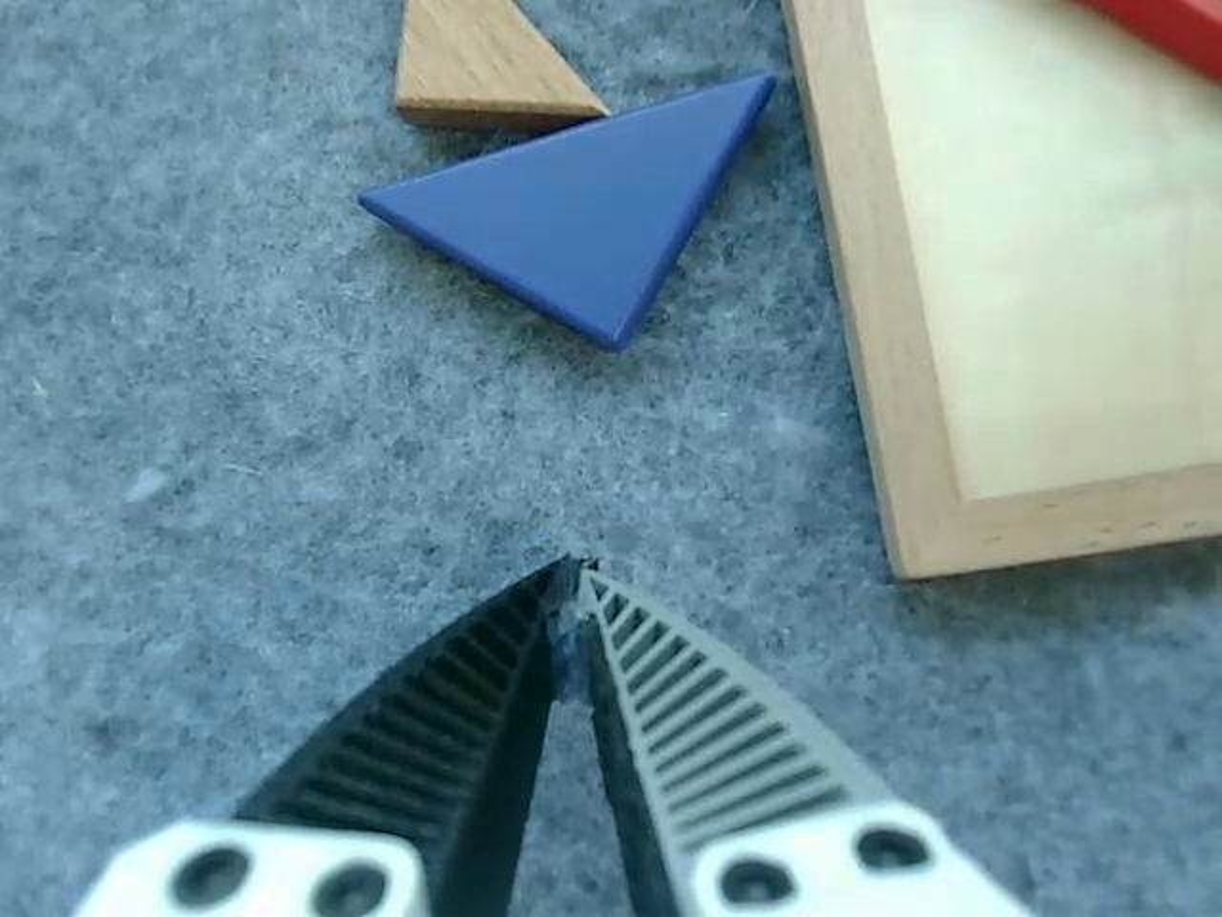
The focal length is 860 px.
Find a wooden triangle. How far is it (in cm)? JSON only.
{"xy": [480, 58], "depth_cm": 13.2}
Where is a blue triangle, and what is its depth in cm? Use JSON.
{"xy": [583, 213], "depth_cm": 12.7}
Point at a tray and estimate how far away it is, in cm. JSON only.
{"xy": [898, 383], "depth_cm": 12.3}
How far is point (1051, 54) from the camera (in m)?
0.127
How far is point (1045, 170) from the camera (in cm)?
12.6
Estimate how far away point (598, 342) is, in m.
0.127
